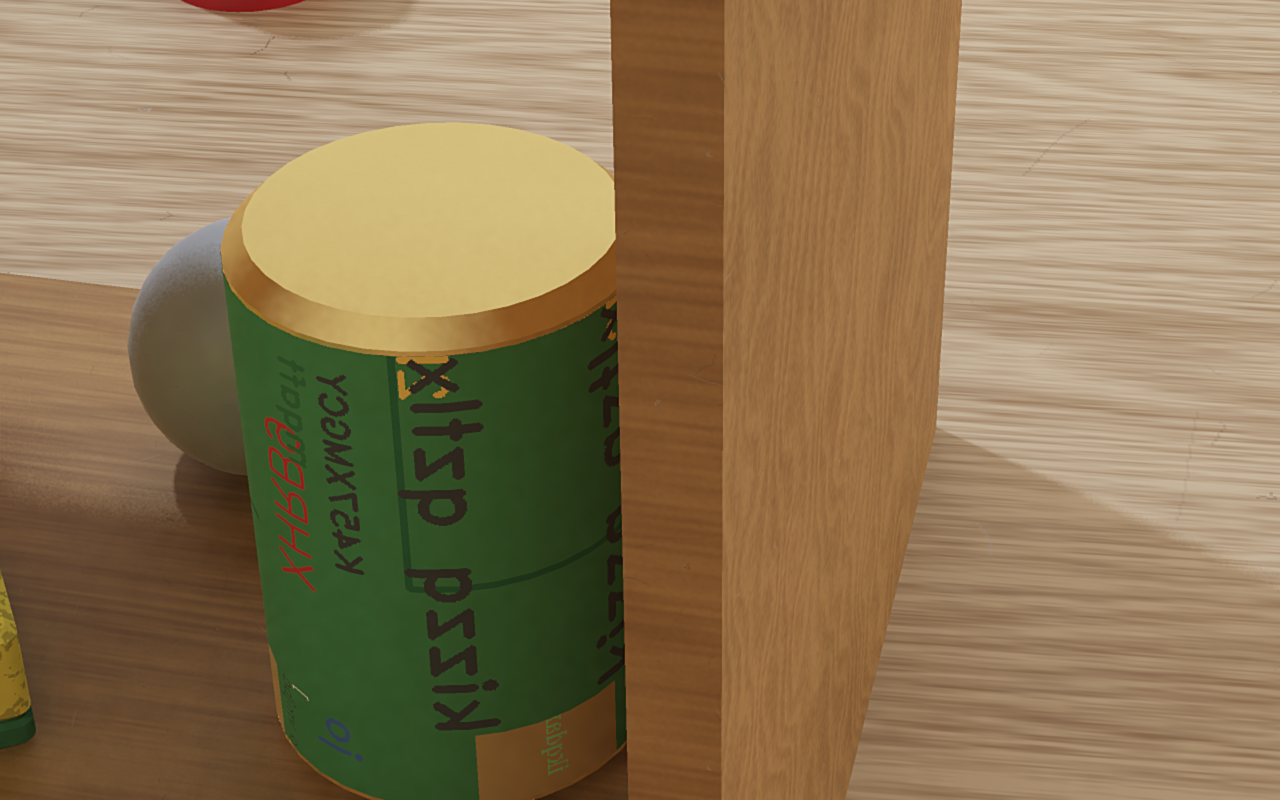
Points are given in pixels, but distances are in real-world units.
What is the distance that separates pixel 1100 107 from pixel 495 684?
1.112ft

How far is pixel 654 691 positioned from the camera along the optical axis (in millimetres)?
345

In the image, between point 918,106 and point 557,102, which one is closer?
point 918,106

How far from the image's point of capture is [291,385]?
0.44m

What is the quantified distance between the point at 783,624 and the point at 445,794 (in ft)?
0.37

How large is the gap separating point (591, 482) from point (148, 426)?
0.568 feet

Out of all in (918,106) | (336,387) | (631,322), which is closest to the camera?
(631,322)

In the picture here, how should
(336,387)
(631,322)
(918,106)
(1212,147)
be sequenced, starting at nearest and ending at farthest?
(631,322), (336,387), (918,106), (1212,147)

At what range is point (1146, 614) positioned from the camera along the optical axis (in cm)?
55.6

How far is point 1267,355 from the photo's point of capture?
2.088ft

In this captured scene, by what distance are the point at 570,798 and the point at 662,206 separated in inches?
8.49

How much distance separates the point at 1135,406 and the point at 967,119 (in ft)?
0.47

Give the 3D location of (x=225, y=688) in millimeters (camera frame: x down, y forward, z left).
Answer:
(57, 522, 82)

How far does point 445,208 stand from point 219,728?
12.1 centimetres

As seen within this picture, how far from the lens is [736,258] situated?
1.027ft

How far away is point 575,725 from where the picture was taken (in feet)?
1.59

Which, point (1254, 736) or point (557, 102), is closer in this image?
point (1254, 736)

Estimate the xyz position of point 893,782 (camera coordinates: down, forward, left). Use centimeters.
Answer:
(7.5, 51.5, -5.0)

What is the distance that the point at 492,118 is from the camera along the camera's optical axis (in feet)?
2.43

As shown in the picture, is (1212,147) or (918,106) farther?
(1212,147)

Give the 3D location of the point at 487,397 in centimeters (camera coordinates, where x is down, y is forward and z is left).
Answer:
(0.0, 43.5, 2.5)

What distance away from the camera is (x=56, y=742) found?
509 mm

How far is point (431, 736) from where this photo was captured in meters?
0.47
